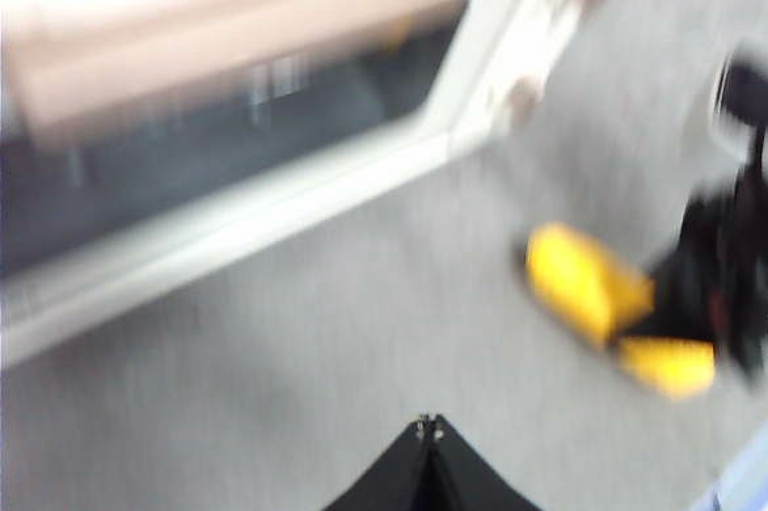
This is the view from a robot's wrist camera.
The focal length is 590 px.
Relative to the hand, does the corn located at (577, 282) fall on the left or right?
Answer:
right
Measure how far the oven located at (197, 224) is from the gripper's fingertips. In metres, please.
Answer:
0.203 metres
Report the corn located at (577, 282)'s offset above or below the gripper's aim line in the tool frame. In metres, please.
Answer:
down 0.041 metres
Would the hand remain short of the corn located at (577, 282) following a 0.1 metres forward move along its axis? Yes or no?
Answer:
yes
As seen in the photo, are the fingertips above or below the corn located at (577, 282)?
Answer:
below
